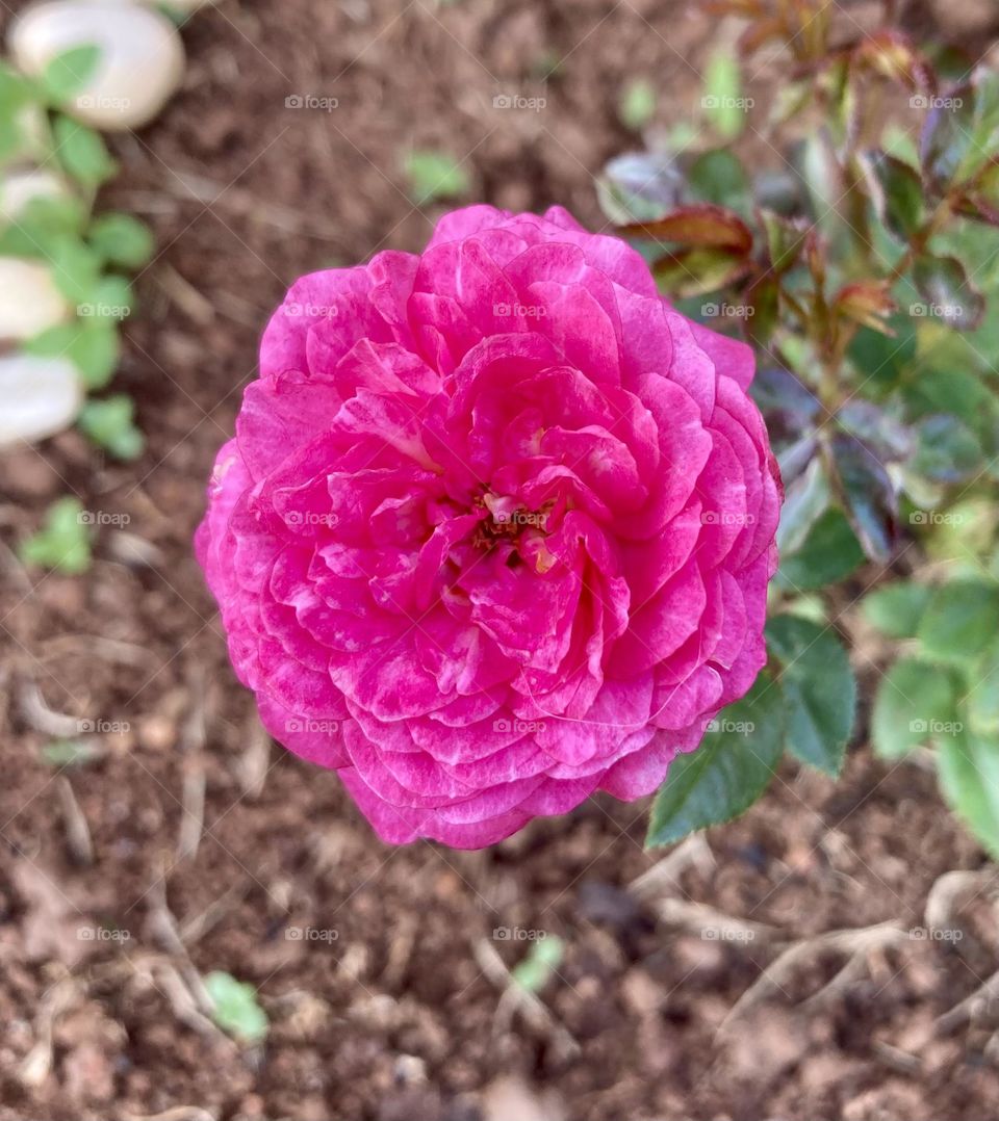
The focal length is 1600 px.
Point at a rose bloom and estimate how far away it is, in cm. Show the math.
Position in the image: (492, 525)
Opposite edges: (457, 843), (529, 215)
Apparent size = sqrt((529 - 457)^2 + (843 - 215)^2) = 632 px
Actual size ≈ 7.9 cm
Depth = focal length * actual size / apparent size = 1600 * 7.9 / 632 = 20.0 cm
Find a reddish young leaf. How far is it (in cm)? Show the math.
Position in the image: (696, 229)
Opposite edges: (621, 227), (751, 233)
Apparent size = sqrt((751 - 621)^2 + (233 - 227)^2) = 130 px
Actual size ≈ 1.9 cm
Depth = focal length * actual size / apparent size = 1600 * 1.9 / 130 = 23.4 cm
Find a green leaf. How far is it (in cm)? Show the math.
Position in the image: (722, 766)
Opposite edges: (650, 848), (780, 693)
Apparent size = sqrt((780 - 650)^2 + (848 - 693)^2) = 202 px
Actual size ≈ 2.9 cm
Depth = focal length * actual size / apparent size = 1600 * 2.9 / 202 = 23.0 cm
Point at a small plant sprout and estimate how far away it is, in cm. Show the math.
Position in the image: (236, 1008)
Opposite edges: (211, 973), (260, 1043)
Apparent size = sqrt((260 - 211)^2 + (1043 - 973)^2) = 85 px
Actual size ≈ 1.6 cm
Depth = focal length * actual size / apparent size = 1600 * 1.6 / 85 = 30.1 cm
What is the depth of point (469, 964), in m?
0.301
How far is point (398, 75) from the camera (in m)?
0.346
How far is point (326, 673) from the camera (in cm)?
20.4
